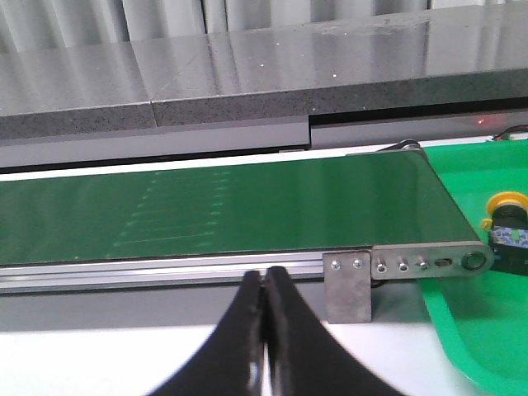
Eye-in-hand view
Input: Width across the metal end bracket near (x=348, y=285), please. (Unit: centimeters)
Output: Just about 3 cm.
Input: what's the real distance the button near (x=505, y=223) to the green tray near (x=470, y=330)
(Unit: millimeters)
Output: approx 112 mm
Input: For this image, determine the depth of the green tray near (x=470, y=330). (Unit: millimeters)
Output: Somewhere near 299 mm.
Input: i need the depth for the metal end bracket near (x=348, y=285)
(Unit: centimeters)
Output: 30 cm, roughly.
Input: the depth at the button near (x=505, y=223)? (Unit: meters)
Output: 0.36 m.
